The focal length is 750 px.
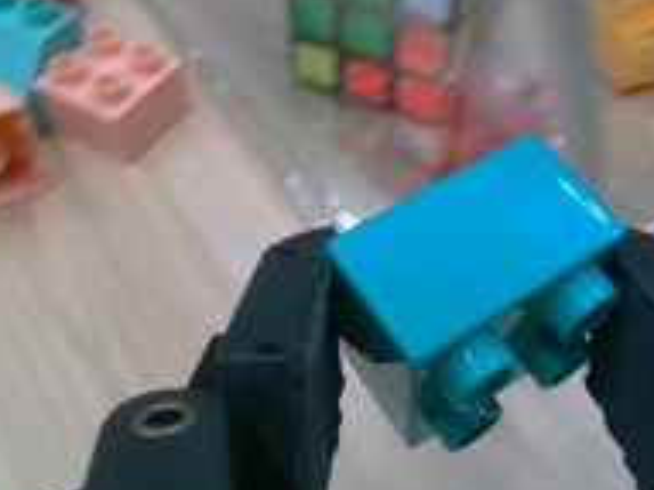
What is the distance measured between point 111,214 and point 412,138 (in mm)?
95

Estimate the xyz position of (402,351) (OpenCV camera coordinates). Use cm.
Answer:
(0.7, 1.0, 7.2)

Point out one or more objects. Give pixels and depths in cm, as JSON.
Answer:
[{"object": "teal brick", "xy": [477, 286], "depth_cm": 7.4}]

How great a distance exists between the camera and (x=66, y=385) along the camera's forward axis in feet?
0.617

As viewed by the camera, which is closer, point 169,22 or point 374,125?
point 374,125

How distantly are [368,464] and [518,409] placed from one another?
0.040 m

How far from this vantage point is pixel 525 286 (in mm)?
73

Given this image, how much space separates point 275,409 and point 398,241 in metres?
0.022

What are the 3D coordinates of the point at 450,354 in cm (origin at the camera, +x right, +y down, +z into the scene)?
(1.2, 1.1, 7.3)

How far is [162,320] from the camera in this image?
0.199 metres

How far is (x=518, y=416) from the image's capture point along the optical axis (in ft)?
0.588

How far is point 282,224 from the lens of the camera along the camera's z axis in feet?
0.718

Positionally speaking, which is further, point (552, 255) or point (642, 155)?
point (642, 155)

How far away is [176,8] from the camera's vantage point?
0.286m

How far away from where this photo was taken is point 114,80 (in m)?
0.226

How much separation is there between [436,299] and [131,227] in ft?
0.525

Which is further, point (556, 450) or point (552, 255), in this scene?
point (556, 450)

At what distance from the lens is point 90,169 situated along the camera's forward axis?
23.3 cm
